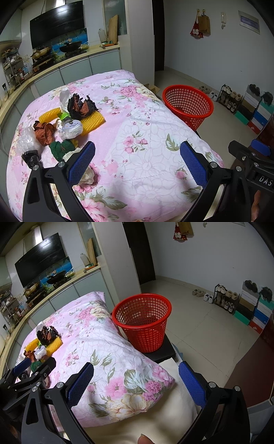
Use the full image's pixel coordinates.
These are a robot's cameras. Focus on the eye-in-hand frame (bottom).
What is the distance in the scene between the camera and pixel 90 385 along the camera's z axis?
176 millimetres

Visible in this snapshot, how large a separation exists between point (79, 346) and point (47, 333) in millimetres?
176

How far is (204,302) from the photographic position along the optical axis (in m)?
1.33

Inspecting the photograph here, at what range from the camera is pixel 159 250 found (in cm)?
163.1

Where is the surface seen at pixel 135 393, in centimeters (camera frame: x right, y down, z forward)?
(-0.1, 9.8, 15.5)

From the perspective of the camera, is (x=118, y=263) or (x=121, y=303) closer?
(x=121, y=303)

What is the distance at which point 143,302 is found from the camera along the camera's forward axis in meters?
0.43

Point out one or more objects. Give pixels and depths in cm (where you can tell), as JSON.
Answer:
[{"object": "black stand", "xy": [164, 348], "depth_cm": 43.6}, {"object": "red mesh basket", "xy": [144, 322]}]

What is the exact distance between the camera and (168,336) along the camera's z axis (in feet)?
3.49

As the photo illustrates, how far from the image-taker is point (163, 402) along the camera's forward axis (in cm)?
22.2

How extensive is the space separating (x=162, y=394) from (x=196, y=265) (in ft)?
6.43

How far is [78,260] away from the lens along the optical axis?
3.897 ft

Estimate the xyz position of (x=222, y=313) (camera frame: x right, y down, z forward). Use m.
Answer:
(1.224, -0.287, 1.085)

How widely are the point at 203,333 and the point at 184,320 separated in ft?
0.94

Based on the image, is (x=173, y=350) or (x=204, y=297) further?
(x=204, y=297)

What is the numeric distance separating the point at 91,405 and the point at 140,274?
7.890ft

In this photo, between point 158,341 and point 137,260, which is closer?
point 158,341

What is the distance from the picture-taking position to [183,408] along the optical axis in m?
0.20
